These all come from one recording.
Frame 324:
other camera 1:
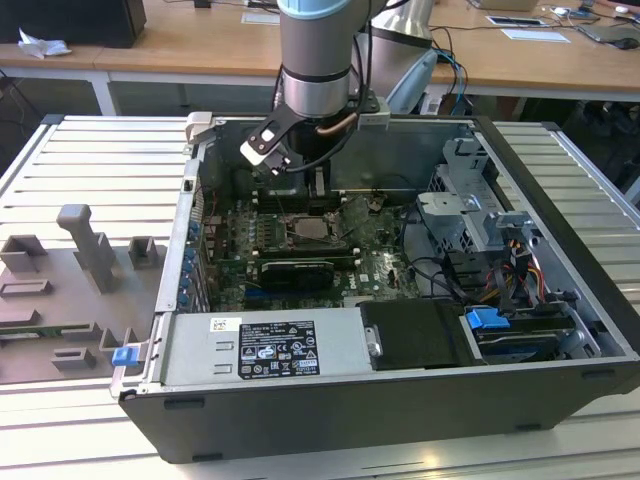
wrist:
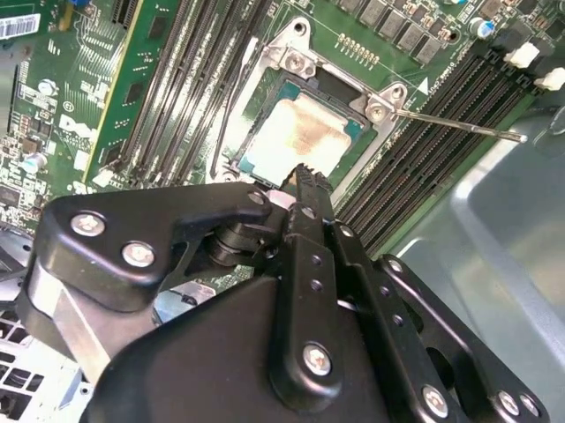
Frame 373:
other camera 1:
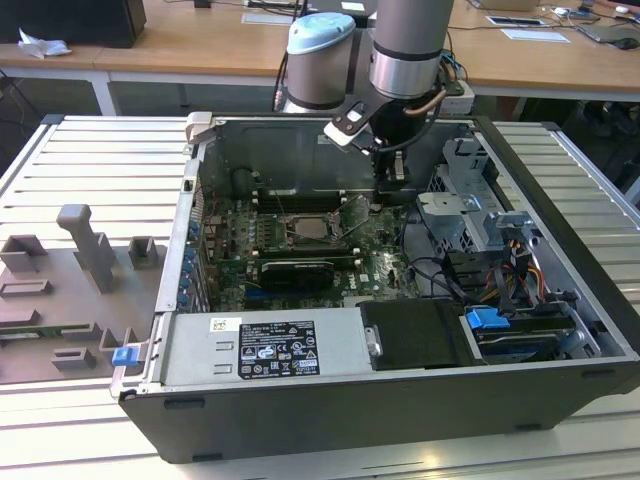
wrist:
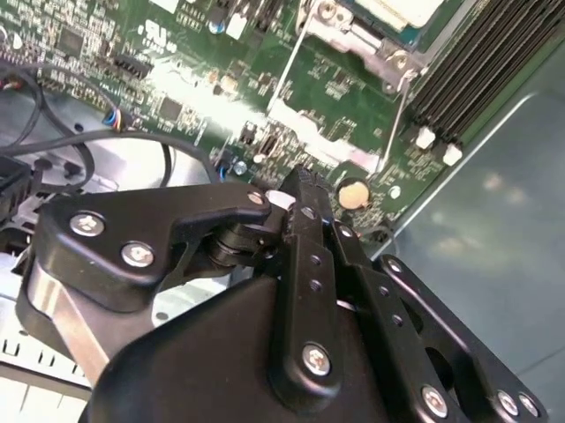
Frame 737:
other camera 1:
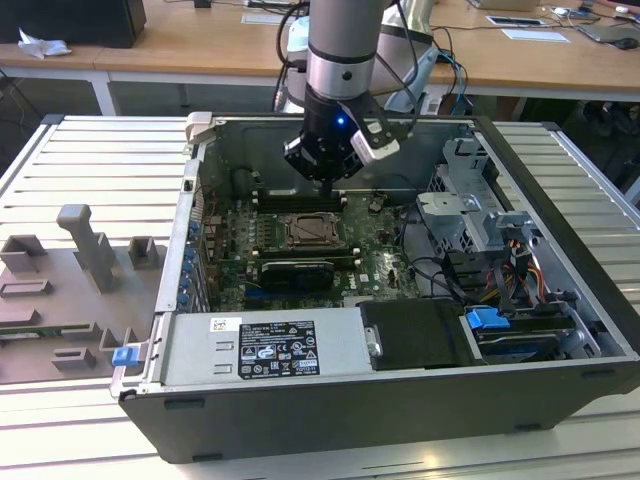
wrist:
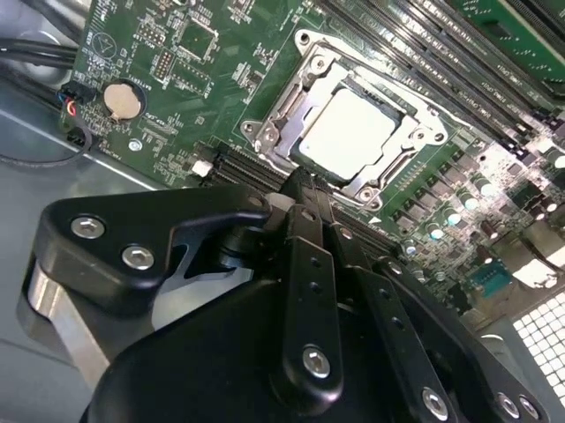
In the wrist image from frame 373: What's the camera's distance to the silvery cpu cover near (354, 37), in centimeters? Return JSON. {"value_cm": 17.3}
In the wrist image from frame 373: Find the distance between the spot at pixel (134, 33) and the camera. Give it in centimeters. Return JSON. {"value_cm": 17.9}
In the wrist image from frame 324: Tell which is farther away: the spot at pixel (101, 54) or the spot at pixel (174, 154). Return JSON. {"value": "spot at pixel (174, 154)"}
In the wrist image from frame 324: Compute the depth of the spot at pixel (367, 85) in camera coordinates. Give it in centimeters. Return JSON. {"value_cm": 16.7}
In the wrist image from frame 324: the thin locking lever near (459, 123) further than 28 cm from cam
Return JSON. {"value": false}
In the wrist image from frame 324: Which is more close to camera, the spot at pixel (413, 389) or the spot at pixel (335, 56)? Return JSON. {"value": "spot at pixel (413, 389)"}
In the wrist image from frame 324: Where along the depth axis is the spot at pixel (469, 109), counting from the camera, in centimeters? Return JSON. {"value_cm": 17.3}
